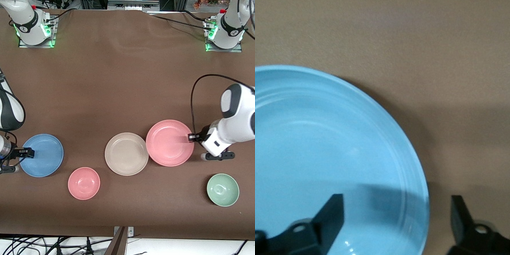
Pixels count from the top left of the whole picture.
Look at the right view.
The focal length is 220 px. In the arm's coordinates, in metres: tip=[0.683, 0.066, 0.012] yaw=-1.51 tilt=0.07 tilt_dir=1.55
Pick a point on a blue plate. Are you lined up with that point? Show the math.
Blue plate: at (304, 156)
Going straight down, the gripper lands at: (400, 200)
Offset right in the image ≈ -0.073 m
Offset up in the image ≈ 0.035 m
Image right, in the arm's axes = (cos(yaw), sin(yaw)) = (cos(-1.51), sin(-1.51)) = (0.061, -0.998)
Image up, in the arm's axes = (-sin(yaw), cos(yaw)) = (0.998, 0.061)
Move = offset right · image right + offset up · image up = -0.073 · (0.061, -0.998) + 0.035 · (0.998, 0.061) = (0.030, 0.075) m
New position = tip + move = (0.683, 0.066) + (0.030, 0.075) = (0.713, 0.141) m
Length of the move = √(0.030² + 0.075²) = 0.081 m
Lined up (within 0.02 m)? 0.081 ≥ 0.02, so no
